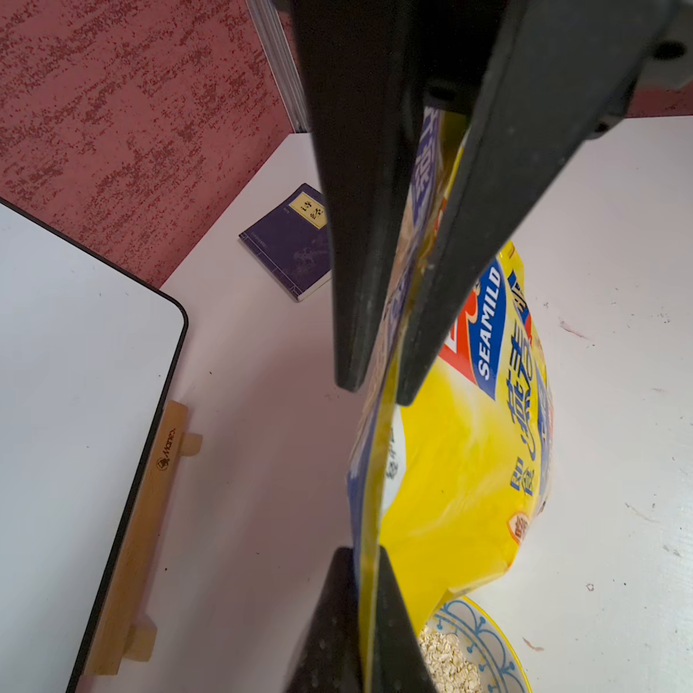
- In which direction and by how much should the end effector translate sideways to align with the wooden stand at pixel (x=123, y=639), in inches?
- Approximately 6 in left.
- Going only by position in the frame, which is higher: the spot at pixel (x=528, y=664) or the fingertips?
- The fingertips are higher in the frame.
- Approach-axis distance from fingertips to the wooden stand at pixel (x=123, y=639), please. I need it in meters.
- 0.09 m.
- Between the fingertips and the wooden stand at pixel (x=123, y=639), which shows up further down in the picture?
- The wooden stand at pixel (x=123, y=639) is further down in the picture.
